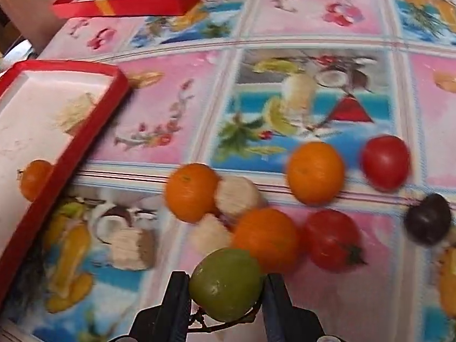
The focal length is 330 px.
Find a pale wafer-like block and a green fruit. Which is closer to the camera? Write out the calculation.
Pale wafer-like block: pixel (132, 247), depth: about 18.7 cm
Green fruit: pixel (225, 286), depth: about 11.3 cm
Compare the depths: 11.3 < 18.7
Closer: green fruit
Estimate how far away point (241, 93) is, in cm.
25.5
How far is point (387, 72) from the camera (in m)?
0.23
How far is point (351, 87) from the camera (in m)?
0.23
